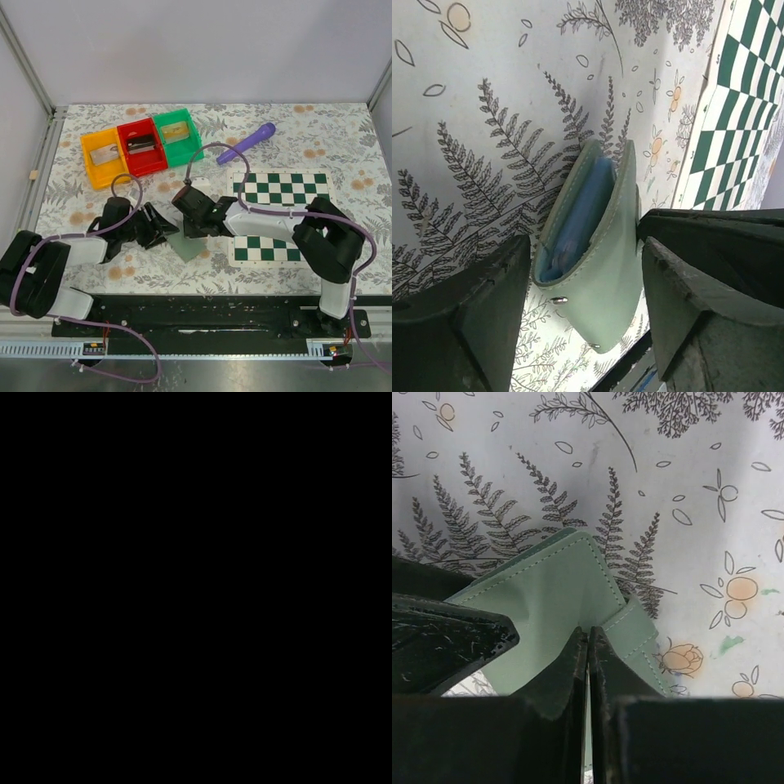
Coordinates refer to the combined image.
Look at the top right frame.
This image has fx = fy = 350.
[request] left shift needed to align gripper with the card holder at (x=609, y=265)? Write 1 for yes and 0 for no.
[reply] 0
